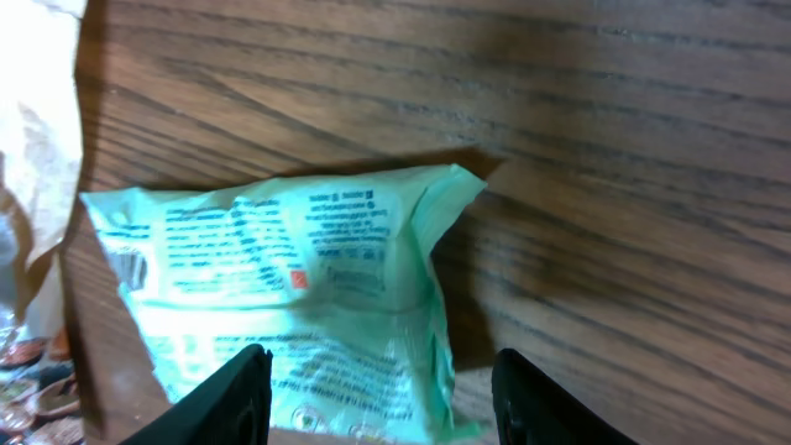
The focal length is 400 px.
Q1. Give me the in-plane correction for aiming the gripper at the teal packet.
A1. Approximately 3.2 centimetres to the left and 1.4 centimetres up.

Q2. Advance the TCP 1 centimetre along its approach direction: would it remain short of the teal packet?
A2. Yes

